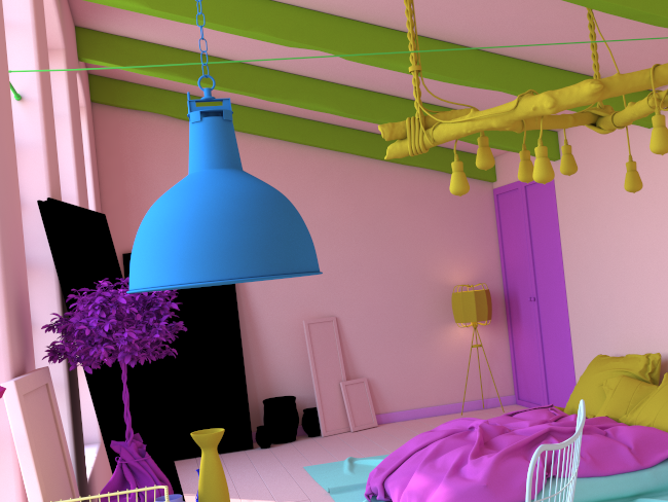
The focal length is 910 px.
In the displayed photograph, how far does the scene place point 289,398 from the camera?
9.82m

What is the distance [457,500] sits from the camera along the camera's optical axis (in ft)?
19.0

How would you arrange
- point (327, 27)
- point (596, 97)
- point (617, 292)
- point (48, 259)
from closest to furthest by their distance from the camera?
point (596, 97)
point (48, 259)
point (327, 27)
point (617, 292)

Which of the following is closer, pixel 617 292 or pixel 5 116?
pixel 5 116

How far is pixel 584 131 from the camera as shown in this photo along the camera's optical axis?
8434mm

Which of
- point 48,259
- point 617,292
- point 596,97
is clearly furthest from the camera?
point 617,292

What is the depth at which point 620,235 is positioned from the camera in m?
7.95

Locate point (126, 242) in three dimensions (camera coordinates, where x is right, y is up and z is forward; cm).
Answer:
(-222, 9, 996)

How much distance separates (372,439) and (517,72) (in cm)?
427

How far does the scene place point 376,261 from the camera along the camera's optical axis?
10.5m

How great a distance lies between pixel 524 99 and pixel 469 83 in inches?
111

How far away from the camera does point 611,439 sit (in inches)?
246

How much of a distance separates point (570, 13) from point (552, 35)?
1.49 feet

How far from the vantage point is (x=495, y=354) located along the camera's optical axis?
10.7m

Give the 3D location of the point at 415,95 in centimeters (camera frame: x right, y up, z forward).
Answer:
(42, 80, 466)

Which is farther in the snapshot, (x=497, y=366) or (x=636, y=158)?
(x=497, y=366)

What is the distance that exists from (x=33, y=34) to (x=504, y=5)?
9.80 feet

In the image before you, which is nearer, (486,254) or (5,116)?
(5,116)

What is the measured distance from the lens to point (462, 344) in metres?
10.6

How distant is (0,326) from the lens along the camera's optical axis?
2.84 meters

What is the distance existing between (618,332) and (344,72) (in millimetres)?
3415

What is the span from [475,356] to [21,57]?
7183 millimetres

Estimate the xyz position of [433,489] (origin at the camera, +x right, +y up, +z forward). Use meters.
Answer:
(0.68, -1.62, 6.18)
